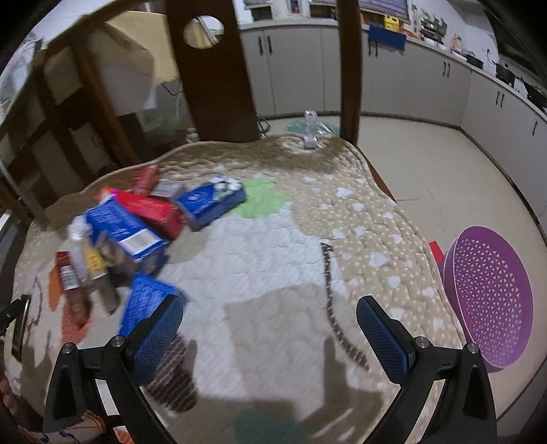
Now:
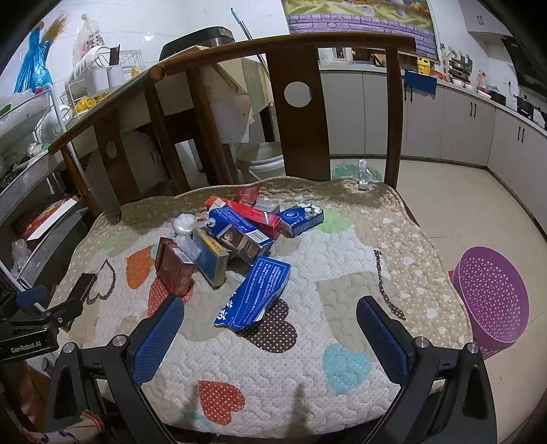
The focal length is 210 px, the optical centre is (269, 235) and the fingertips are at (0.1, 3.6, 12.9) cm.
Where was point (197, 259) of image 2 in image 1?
[87, 278]
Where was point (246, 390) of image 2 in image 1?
out of view
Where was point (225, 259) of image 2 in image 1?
[104, 280]
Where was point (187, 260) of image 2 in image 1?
[72, 284]
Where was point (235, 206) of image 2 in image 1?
[124, 198]
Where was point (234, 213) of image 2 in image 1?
[117, 209]
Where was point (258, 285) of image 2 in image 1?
[137, 318]
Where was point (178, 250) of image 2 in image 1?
[68, 269]
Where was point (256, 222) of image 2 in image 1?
[145, 218]
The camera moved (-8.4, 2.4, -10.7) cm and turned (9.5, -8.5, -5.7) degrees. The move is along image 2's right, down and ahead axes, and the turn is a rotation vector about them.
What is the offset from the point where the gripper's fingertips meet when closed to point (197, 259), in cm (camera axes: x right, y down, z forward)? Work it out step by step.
Same point in image 1: (87, 278)
Lens distortion: too large to triangulate
Estimated depth ≈ 30.8 cm
Right of the camera ≈ -11.1 cm
Down from the camera ≈ 3.7 cm
From the fingertips = (right, down, depth) - fingertips = (-11.1, 3.7, 30.8) - (0.1, 3.6, 12.9) = (-11.2, 0.1, 17.9) cm
Is that point where the fingertips would close? no
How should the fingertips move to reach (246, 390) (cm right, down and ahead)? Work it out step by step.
Same point in image 1: out of view, so can't triangulate
Estimated depth ≈ 18.2 cm
Right of the camera ≈ -2.5 cm
Down from the camera ≈ 16.8 cm
From the fingertips = (right, down, depth) - fingertips = (-2.5, 16.8, 18.2) - (0.1, 3.6, 12.9) = (-2.6, 13.2, 5.3) cm
Is that point where the fingertips would close? no
